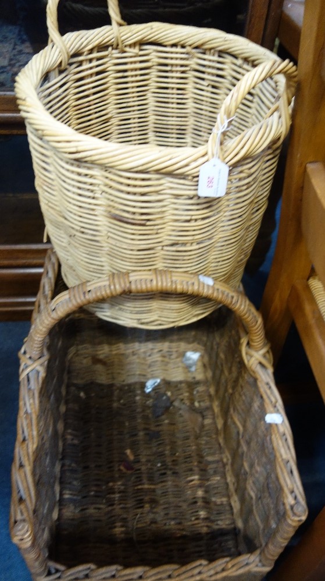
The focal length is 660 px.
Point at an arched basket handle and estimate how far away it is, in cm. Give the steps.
Pixel: (142, 287)
Opposite edges: (39, 301), (253, 307)
Apparent size = sqrt((253 - 39)**2 + (307 - 301)**2) = 214 px
Physical size ~ 34.4 cm
Distance = focal length * physical size / apparent size = 660 * 34.4 / 214 = 106.1 cm
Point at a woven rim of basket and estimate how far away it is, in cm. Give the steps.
Pixel: (147, 153)
Opposite edges: (17, 102), (292, 95)
Apparent size = sqrt((292 - 17)**2 + (102 - 95)**2) = 275 px
Physical size ~ 41.3 cm
Distance = focal length * physical size / apparent size = 660 * 41.3 / 275 = 99.1 cm
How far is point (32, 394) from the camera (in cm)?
112.6
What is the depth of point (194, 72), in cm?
134.9
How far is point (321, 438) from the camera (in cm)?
151.1
